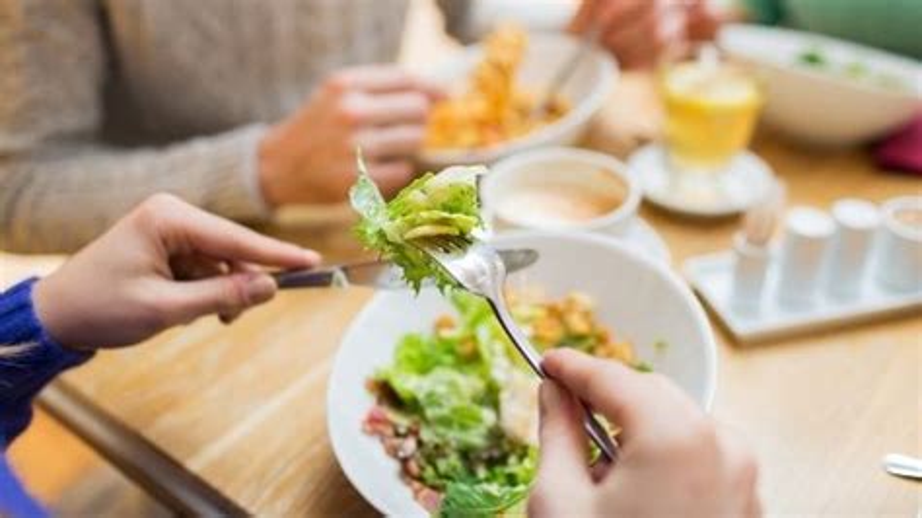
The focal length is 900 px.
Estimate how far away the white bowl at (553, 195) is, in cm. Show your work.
Opposite edges: (484, 187), (640, 194)
Real size ≈ 17.0 cm
Size in pixels = sqrt((640 - 484)^2 + (194 - 187)^2) = 156 px
Depth = focal length * real size / size in pixels = 900 * 17.0 / 156 = 98.1 cm
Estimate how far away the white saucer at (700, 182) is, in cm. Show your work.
Opposite edges: (629, 165), (773, 176)
Real size ≈ 17.2 cm
Size in pixels = sqrt((773 - 629)^2 + (176 - 165)^2) = 144 px
Depth = focal length * real size / size in pixels = 900 * 17.2 / 144 = 107.5 cm
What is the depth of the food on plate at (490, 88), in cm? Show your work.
Opposite edges: (498, 28), (498, 144)
Real size ≈ 14.8 cm
Size in pixels = 144 - 28 = 116 px
Depth = focal length * real size / size in pixels = 900 * 14.8 / 116 = 114.8 cm
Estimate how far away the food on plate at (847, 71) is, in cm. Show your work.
Opposite edges: (797, 53), (915, 86)
Real size ≈ 15.4 cm
Size in pixels = sqrt((915 - 797)^2 + (86 - 53)^2) = 123 px
Depth = focal length * real size / size in pixels = 900 * 15.4 / 123 = 112.7 cm
